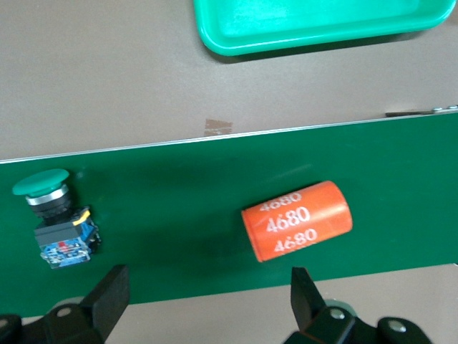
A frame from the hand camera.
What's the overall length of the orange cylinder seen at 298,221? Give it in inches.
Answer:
That's around 3.1in.
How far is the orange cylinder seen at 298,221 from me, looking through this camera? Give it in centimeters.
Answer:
Approximately 21.2cm.
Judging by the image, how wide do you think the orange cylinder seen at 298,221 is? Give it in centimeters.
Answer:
The orange cylinder seen at 298,221: about 4.3cm.
